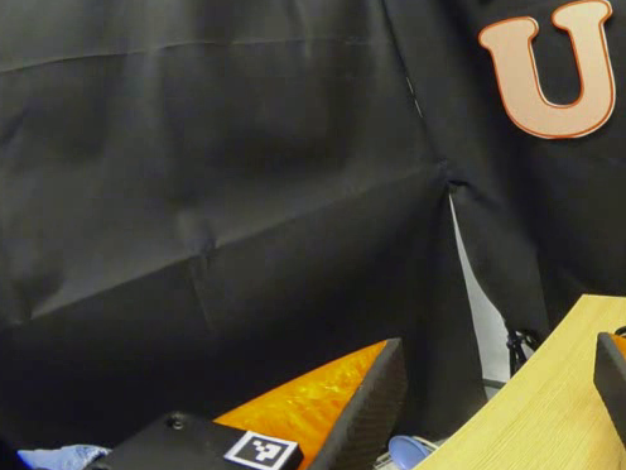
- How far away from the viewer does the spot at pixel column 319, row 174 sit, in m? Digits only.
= 0.788
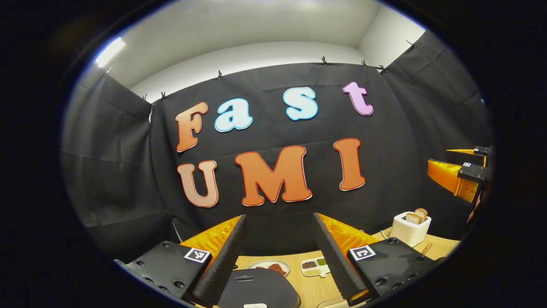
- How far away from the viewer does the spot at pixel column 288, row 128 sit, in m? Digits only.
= 0.717
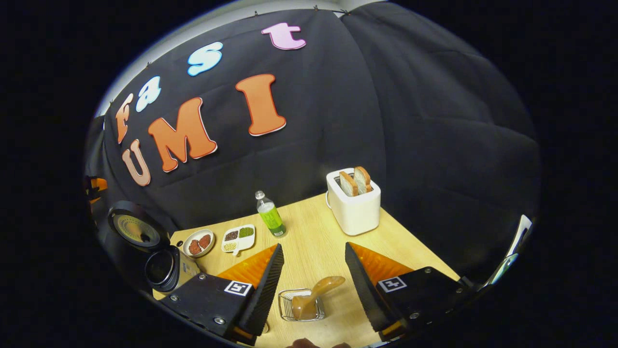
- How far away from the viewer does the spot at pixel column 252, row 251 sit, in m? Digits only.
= 0.465
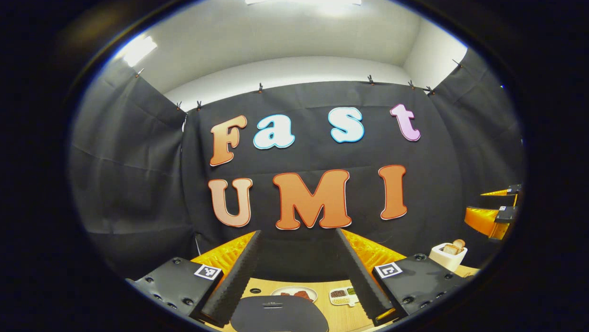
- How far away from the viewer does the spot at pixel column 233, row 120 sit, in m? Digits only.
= 0.874
